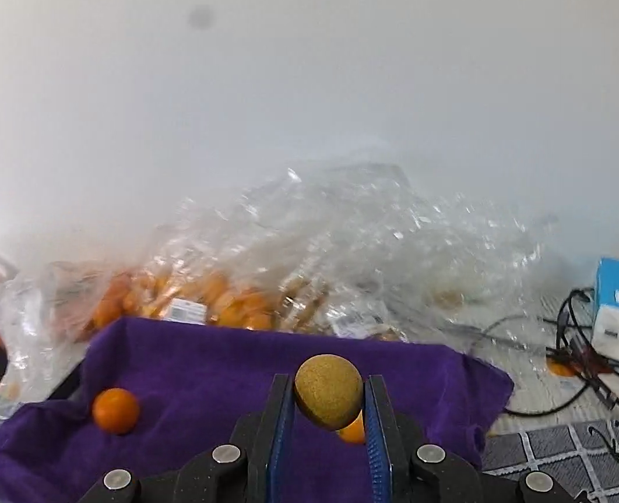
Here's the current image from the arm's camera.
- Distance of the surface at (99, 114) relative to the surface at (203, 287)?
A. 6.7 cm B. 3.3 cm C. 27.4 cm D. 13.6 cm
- C.
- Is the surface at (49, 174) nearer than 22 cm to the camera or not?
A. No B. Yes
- A.
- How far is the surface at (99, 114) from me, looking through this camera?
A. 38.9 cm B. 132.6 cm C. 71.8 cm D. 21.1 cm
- A.
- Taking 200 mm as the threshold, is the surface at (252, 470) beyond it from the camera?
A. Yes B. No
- B.
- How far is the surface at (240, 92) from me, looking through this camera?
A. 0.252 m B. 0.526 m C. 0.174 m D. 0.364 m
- D.
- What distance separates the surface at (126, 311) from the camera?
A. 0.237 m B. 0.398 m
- B.
